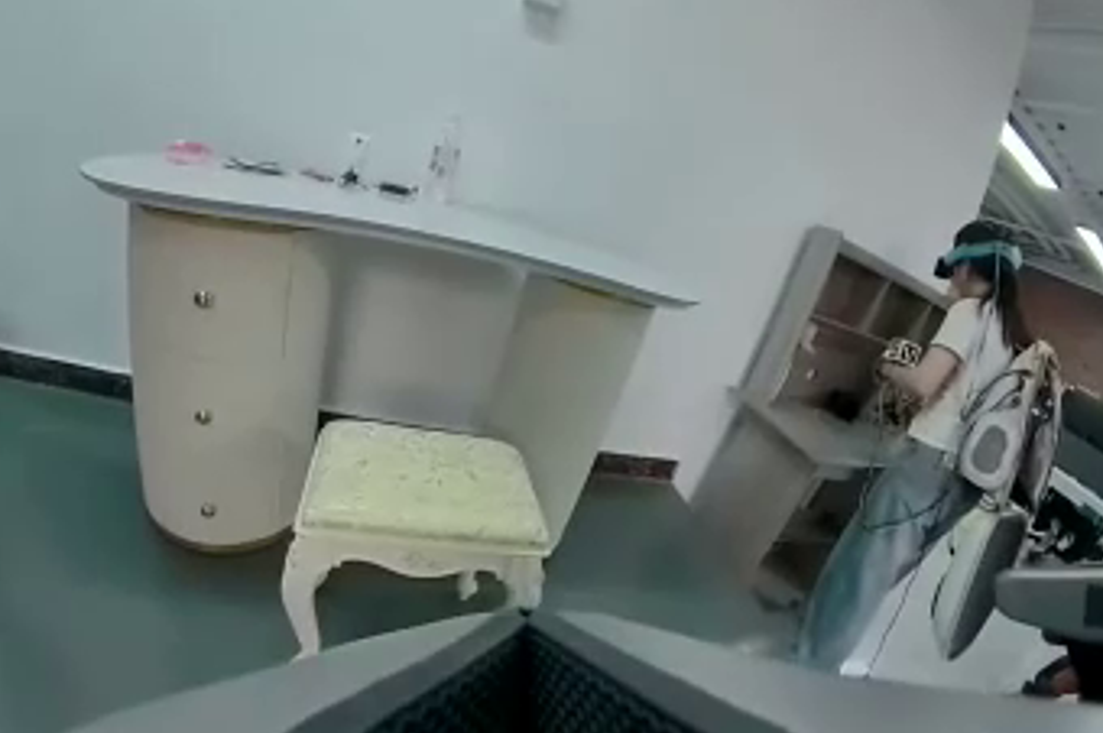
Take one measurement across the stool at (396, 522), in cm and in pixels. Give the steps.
Real size ≈ 34.3 cm
Edge pixels: (295, 544), (533, 494)
Apparent size = sqrt((533 - 295)^2 + (544 - 494)^2) = 243 px
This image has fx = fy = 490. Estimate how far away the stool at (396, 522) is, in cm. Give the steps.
Depth = focal length * real size / apparent size = 490 * 34.3 / 243 = 69.2 cm
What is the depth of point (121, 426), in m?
1.122
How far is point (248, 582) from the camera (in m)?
0.875
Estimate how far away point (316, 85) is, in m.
0.973
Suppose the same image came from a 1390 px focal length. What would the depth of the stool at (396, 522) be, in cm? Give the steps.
Depth = focal length * real size / apparent size = 1390 * 34.3 / 243 = 196.2 cm
